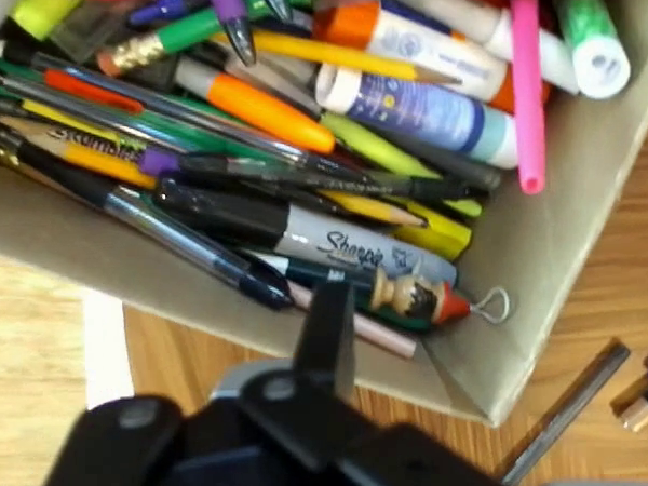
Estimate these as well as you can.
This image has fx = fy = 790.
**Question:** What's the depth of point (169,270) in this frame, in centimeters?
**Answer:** 29.8

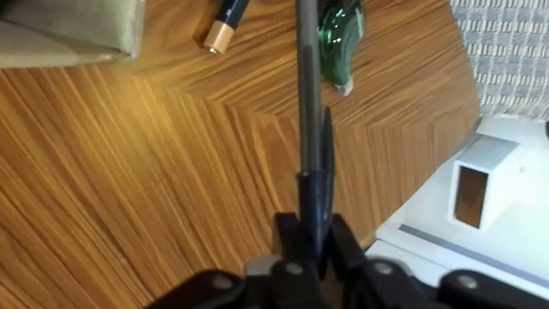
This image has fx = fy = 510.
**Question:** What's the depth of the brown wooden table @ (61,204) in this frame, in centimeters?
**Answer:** 27.2

